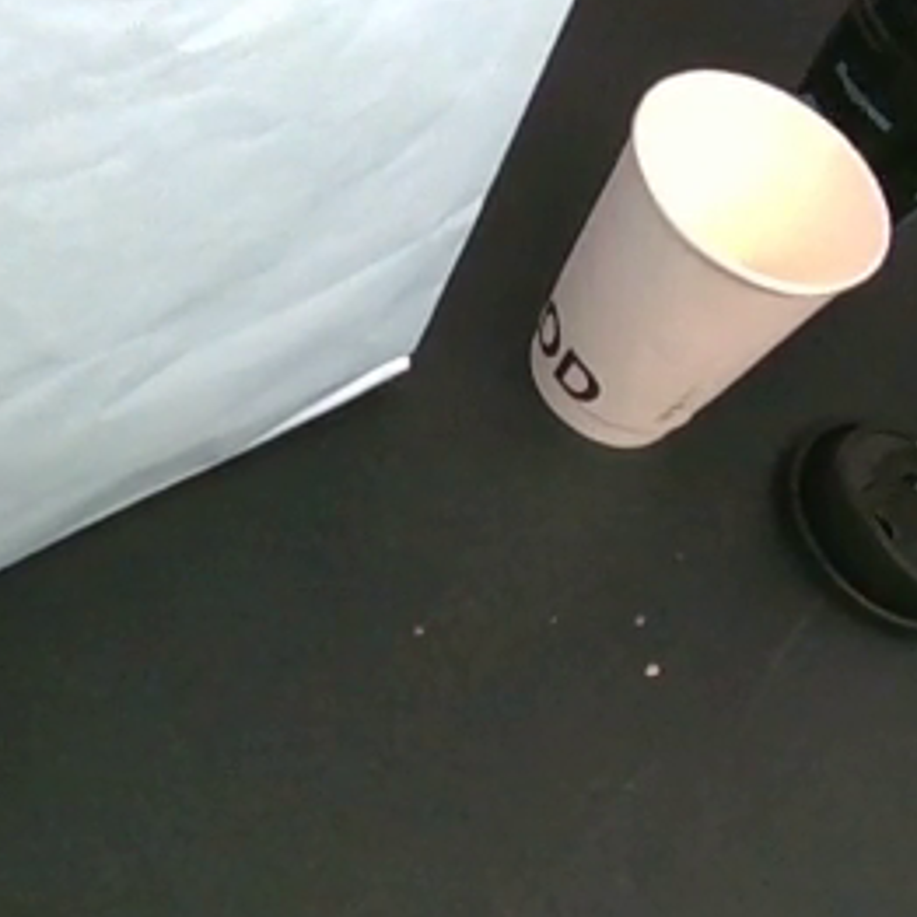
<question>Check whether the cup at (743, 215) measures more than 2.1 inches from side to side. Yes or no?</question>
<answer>Yes.</answer>
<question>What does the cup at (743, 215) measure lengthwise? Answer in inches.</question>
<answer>Around 4.9 inches.</answer>
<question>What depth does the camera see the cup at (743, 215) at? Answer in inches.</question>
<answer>Around 18.1 inches.</answer>
